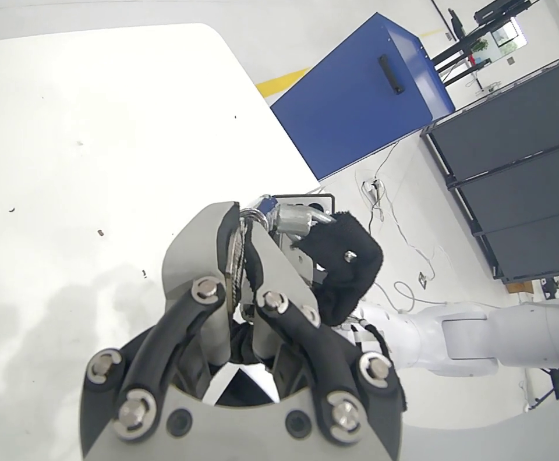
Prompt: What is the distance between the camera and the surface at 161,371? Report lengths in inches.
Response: 2.5 inches

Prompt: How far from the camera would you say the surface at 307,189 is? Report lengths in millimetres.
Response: 704 millimetres

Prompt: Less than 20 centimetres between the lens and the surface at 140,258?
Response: no

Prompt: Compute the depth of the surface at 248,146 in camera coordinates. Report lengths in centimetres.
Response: 60.2 centimetres

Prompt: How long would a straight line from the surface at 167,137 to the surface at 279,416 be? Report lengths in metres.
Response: 0.494 metres

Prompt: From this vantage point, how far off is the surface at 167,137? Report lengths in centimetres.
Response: 46.5 centimetres

